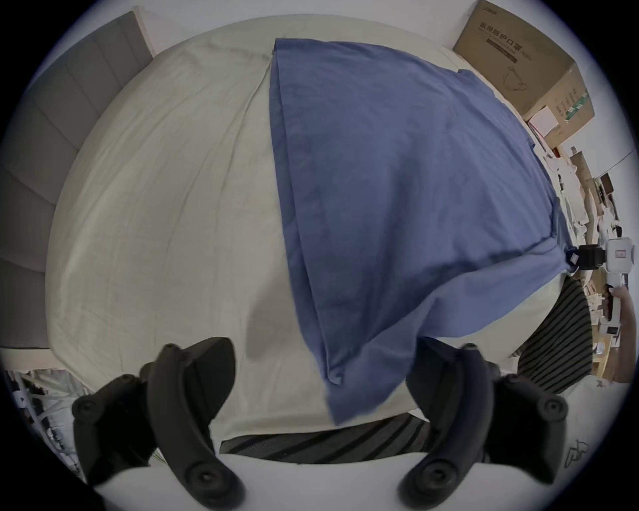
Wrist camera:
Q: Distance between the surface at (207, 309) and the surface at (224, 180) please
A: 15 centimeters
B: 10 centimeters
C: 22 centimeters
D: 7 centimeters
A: B
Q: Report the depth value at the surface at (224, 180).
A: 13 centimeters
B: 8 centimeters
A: A
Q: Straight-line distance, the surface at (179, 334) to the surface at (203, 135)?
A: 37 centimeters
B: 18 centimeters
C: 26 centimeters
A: B
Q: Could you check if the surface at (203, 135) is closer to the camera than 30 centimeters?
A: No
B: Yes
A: B
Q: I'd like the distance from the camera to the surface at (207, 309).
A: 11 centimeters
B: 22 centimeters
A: A
